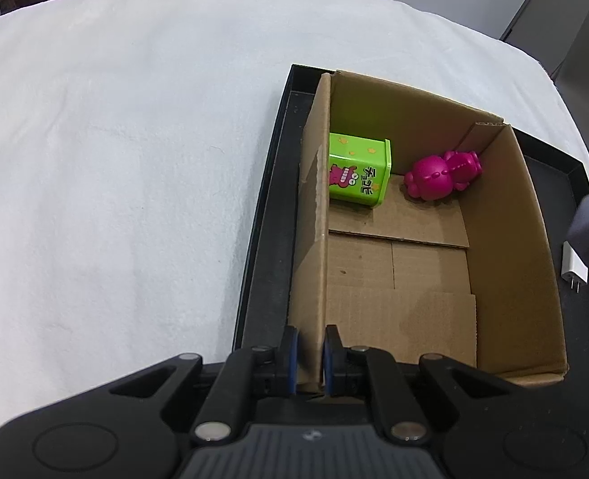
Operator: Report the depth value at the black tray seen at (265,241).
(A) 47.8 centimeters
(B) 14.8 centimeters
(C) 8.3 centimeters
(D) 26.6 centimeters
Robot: D
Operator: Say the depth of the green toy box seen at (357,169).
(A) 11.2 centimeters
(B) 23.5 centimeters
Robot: B
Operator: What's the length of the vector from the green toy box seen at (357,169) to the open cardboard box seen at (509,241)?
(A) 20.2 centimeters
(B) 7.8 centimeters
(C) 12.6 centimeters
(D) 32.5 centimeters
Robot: C
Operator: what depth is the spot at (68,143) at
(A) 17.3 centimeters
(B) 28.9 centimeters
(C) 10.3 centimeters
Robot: B
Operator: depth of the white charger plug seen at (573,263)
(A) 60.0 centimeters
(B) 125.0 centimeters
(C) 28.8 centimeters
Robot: C
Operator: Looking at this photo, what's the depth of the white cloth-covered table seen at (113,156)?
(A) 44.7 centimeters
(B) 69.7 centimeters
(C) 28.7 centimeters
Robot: C
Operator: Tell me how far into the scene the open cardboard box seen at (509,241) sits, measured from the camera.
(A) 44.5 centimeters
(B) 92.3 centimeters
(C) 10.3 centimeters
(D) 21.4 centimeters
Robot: D
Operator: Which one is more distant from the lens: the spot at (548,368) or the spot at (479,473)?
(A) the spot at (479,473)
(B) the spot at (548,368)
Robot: B
